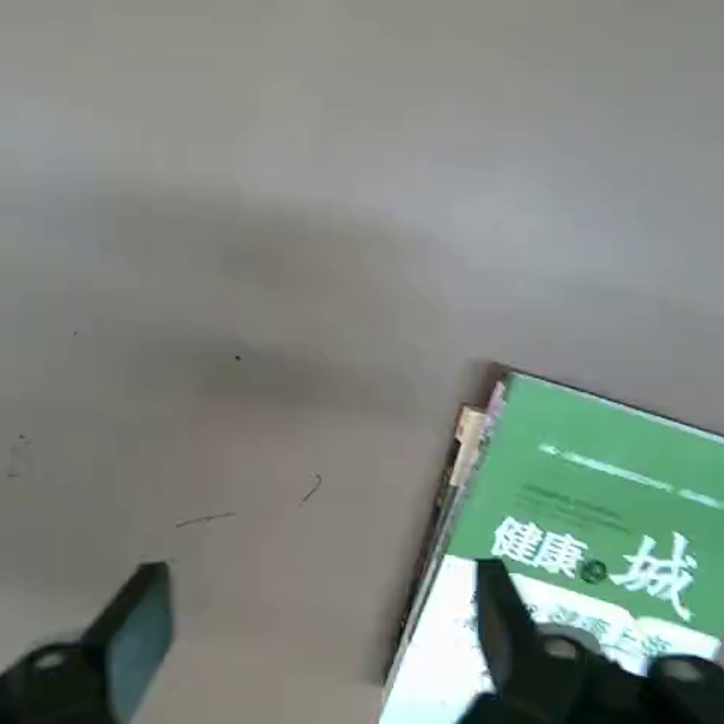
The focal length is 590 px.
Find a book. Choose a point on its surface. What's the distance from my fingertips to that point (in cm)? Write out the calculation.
Where the fingertips would meet: at (327, 569), depth ≈ 15.6 cm
Book: at (634, 524), depth ≈ 32.9 cm
Forward = object depth − fingertip depth = 32.9 − 15.6 = 17.3 cm
Right of the fingertips ≈ 16.4 cm
Down from the fingertips ≈ 3.6 cm
Total distance = √(forward² + right² + down²) = √(17.3² + 16.4² + 3.6²) = 24.1 cm
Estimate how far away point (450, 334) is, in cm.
35.3
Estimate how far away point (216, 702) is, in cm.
41.5
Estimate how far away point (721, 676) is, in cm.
9.0
